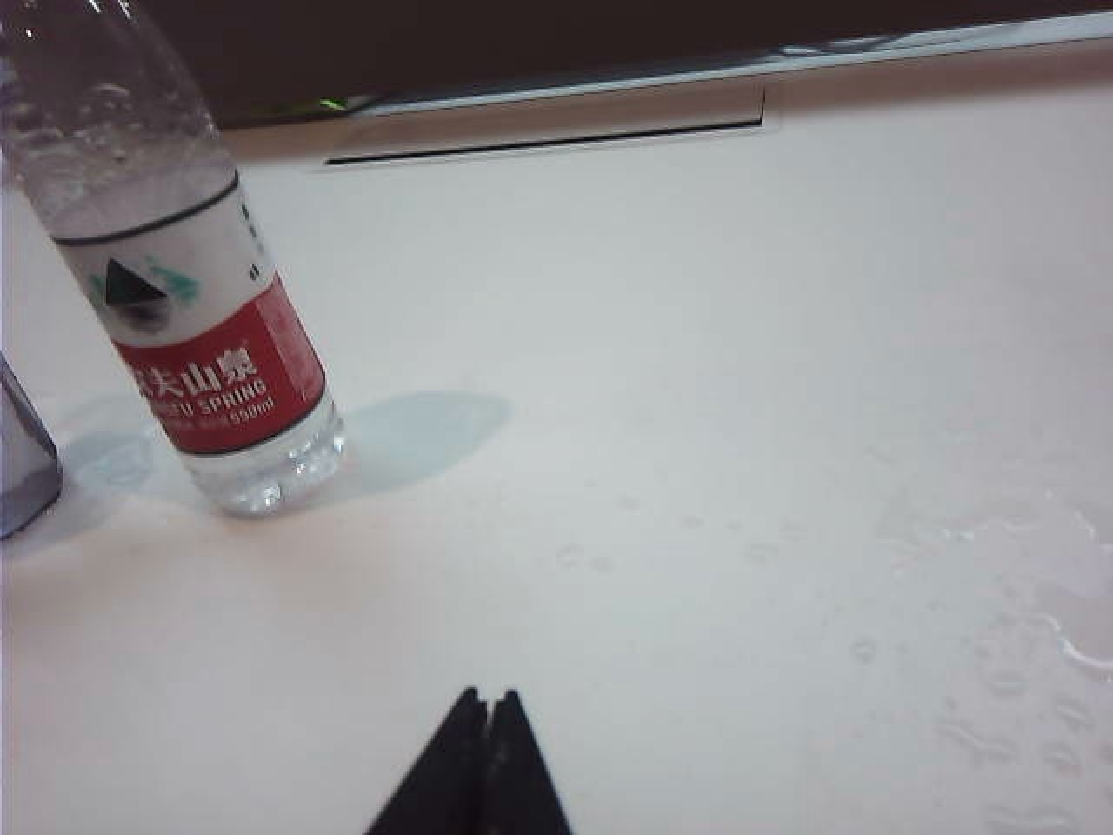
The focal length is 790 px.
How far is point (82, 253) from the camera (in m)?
0.243
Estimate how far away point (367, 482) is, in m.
0.327
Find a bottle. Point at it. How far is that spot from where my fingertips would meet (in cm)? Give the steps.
Where the fingertips would meet: pixel (492, 723), depth ≈ 9.6 cm
Bottle: pixel (113, 148), depth ≈ 23.4 cm
Forward = object depth - fingertip depth = 23.4 - 9.6 = 13.8 cm
Right of the fingertips ≈ -12.4 cm
Down from the fingertips ≈ -11.6 cm
Distance = √(forward² + right² + down²) = √(13.8² + (-12.4)² + (-11.6)²) = 21.9 cm
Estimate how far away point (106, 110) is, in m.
0.231
